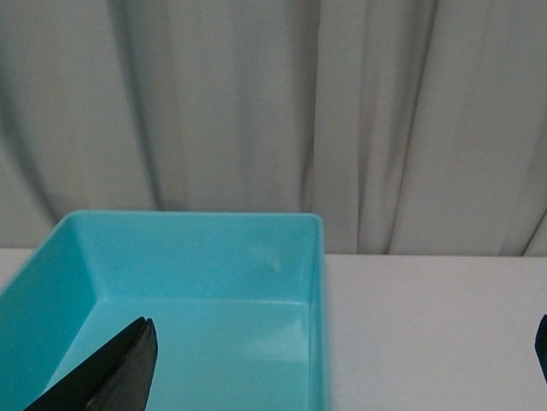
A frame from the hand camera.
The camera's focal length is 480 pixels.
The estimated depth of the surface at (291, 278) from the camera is 18.4 inches.
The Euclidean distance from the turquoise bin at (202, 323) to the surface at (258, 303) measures 2.3 inches.
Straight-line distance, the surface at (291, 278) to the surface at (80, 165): 9.6 inches.
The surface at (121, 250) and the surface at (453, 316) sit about 13.2 inches from each other.
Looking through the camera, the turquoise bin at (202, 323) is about 18.0 inches away.
